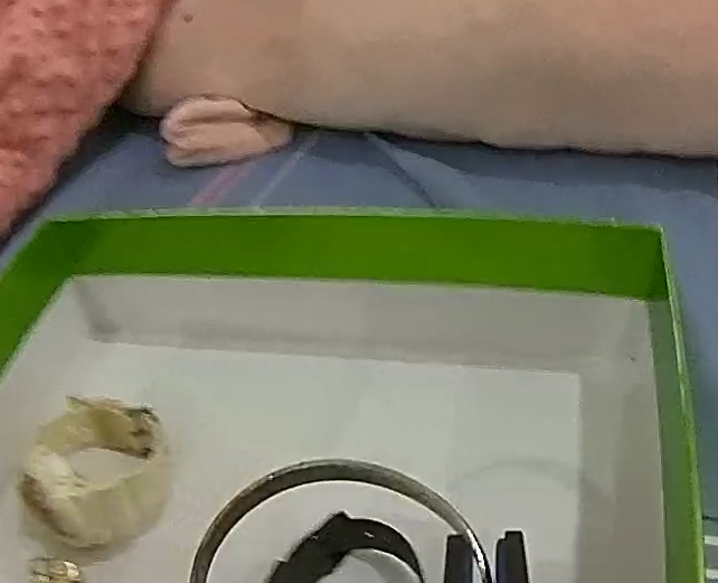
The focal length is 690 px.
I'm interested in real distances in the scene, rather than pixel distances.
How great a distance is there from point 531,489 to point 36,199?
1.309 feet

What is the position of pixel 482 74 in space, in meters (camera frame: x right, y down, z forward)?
(0.067, -0.127, 0.383)

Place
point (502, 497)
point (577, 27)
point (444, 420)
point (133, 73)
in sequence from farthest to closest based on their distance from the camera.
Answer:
1. point (133, 73)
2. point (577, 27)
3. point (444, 420)
4. point (502, 497)

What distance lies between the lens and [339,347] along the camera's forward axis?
0.308 metres

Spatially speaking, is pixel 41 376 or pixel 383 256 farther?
pixel 41 376

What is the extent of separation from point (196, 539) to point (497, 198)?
9.74 inches

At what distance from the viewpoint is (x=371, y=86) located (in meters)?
0.419

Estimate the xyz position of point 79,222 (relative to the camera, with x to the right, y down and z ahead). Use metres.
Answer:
(-0.130, -0.034, 0.301)

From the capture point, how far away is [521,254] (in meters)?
0.256

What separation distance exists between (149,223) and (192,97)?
223mm

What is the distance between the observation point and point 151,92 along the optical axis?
50.3cm

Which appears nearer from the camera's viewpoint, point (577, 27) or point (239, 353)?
point (239, 353)

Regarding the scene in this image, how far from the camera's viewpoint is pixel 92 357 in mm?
336

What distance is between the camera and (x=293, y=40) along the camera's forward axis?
0.433 meters

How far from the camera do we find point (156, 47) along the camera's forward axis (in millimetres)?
487

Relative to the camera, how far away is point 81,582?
23.4 centimetres

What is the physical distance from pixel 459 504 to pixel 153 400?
0.489 feet

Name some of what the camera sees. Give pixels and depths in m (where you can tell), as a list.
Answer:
- silver bangle [265, 536]
- green box [342, 232]: 0.270 m
- cream bracelet [96, 480]
- black band [332, 557]
